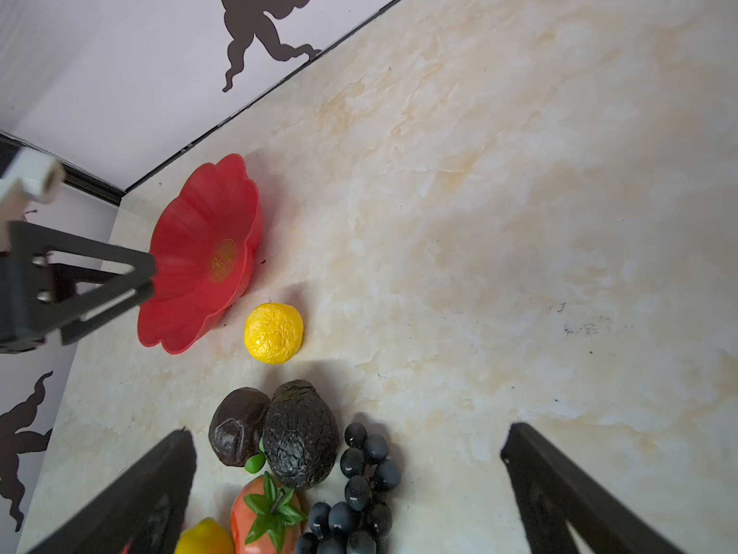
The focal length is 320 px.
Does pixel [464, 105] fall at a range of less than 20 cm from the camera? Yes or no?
No.

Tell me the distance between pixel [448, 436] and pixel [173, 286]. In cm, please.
38.4 cm or so.

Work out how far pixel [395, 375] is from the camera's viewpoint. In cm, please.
I'd say 27.5 cm.

